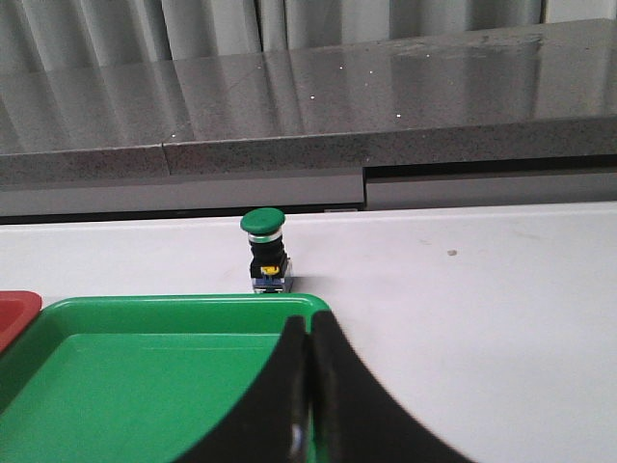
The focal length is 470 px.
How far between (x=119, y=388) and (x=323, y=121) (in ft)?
1.166

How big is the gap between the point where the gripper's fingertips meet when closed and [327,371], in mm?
32

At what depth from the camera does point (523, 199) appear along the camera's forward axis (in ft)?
1.741

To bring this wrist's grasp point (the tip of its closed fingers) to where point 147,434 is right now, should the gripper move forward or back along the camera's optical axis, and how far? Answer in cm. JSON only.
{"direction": "forward", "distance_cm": 19.6}

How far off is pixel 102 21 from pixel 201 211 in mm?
852

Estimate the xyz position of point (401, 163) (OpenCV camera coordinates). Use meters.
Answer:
(0.103, -0.061, 0.511)

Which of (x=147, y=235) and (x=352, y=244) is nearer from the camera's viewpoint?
(x=352, y=244)

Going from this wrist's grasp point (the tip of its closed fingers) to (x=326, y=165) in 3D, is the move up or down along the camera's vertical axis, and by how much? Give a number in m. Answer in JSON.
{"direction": "up", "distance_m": 0.093}

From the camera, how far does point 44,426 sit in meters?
0.327

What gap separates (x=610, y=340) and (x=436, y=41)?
0.777 metres

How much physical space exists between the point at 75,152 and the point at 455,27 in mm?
872

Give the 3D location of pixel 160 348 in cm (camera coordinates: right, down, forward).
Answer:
(-11.7, 10.4, 38.6)

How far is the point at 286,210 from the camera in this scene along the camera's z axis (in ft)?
1.913

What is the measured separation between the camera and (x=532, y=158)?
51.0 centimetres

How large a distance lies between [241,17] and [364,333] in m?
0.946

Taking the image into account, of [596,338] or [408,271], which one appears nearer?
[596,338]

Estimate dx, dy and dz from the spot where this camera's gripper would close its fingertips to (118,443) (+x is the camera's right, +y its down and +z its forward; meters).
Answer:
(-0.124, 0.112, 0.192)

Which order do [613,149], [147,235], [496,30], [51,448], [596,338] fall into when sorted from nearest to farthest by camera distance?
[51,448] < [596,338] < [613,149] < [147,235] < [496,30]

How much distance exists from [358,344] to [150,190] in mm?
344

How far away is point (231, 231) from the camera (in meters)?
0.551

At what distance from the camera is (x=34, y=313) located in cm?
39.6

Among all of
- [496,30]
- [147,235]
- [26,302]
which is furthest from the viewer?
[496,30]

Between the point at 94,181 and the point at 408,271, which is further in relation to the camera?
the point at 94,181

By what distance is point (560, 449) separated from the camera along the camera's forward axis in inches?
10.75

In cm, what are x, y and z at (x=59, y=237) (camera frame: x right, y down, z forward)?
(-30.1, 2.1, 58.6)

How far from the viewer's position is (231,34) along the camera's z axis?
1145 mm

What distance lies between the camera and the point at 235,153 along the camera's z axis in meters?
0.533
